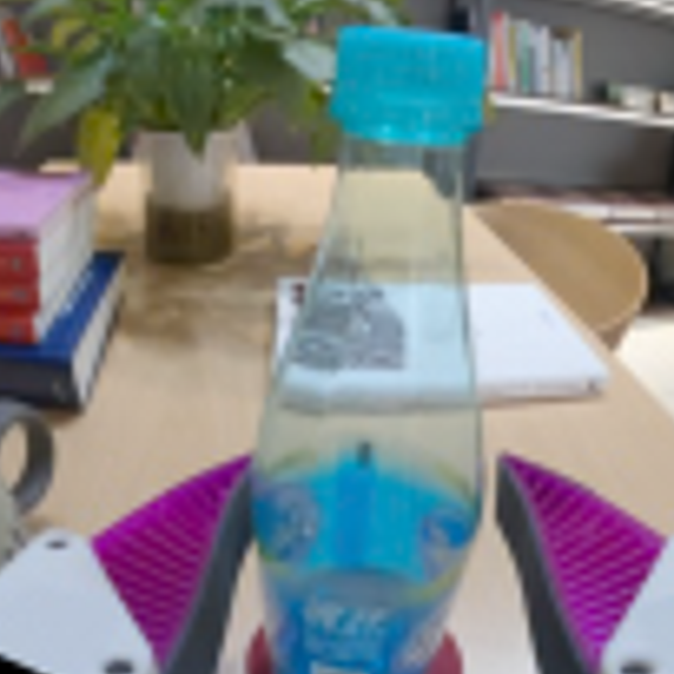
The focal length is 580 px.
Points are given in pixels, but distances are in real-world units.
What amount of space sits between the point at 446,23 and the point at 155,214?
5.378 feet

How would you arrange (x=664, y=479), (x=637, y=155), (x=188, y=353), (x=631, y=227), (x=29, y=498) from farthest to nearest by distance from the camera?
(x=637, y=155)
(x=631, y=227)
(x=188, y=353)
(x=664, y=479)
(x=29, y=498)

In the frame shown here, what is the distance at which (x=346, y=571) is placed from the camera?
13.4cm

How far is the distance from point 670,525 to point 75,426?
35.8 centimetres

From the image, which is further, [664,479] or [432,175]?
[664,479]

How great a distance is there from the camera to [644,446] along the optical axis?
34.1cm

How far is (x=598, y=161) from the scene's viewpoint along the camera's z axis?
2060 millimetres

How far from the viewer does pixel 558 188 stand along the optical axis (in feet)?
6.677

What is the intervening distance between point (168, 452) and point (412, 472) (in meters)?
0.236

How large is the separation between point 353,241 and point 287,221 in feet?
1.974

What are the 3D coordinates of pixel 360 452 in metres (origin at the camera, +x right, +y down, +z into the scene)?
(0.005, 0.025, 0.123)

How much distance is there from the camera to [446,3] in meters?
1.718

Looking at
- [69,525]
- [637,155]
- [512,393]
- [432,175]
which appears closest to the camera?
[432,175]

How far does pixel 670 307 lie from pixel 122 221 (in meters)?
2.330

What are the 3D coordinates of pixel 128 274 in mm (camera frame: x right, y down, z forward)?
(-202, -55, 534)

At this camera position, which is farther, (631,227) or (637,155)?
(637,155)

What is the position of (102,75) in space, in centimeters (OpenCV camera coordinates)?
(-19.0, -19.7, 39.6)

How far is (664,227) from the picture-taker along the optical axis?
187.5 centimetres

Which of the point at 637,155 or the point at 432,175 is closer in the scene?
the point at 432,175

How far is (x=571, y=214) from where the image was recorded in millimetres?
826

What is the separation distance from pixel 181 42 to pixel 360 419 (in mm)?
355

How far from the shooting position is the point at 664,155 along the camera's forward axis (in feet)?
6.771

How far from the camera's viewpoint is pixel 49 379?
325 mm
